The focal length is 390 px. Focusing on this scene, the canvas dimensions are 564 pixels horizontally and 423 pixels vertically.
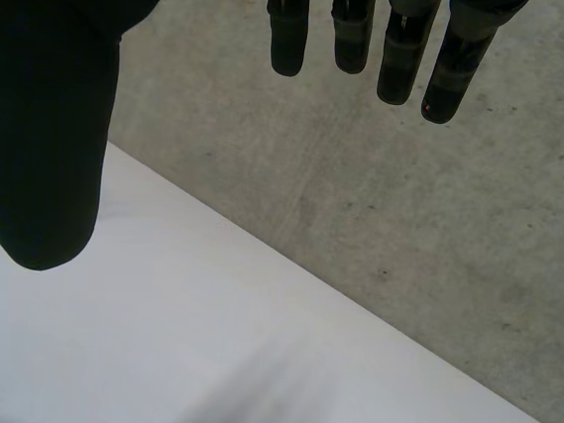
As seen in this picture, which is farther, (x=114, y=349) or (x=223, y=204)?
(x=223, y=204)

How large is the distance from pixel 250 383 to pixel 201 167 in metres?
0.506

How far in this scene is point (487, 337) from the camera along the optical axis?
0.639m

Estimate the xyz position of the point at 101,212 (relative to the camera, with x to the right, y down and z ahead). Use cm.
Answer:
(-28.4, 0.2, 60.7)

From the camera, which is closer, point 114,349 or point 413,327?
point 114,349

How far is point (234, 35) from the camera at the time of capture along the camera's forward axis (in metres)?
0.757

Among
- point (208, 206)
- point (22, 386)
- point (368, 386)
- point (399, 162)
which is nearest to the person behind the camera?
point (22, 386)

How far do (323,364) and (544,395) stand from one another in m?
0.380

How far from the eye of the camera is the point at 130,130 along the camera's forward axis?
89.4 centimetres

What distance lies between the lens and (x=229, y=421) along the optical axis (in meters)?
0.378

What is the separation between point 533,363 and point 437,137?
1.266 ft

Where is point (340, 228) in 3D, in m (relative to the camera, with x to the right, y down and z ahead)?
(0.106, 0.031, 0.718)

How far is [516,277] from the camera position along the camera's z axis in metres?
0.611

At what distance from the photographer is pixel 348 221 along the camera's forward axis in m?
0.711

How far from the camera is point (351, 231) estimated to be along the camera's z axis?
71.1 centimetres

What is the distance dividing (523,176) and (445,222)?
0.428 ft

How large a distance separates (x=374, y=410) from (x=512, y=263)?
0.322 metres

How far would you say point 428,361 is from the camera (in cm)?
64.4

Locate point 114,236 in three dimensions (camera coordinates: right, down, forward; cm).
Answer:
(-24.3, 3.6, 56.1)

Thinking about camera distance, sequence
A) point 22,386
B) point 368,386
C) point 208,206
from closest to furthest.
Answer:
point 22,386 < point 368,386 < point 208,206

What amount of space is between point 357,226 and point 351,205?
0.039 meters

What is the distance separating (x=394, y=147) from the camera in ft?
2.172

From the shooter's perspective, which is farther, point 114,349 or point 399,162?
point 399,162
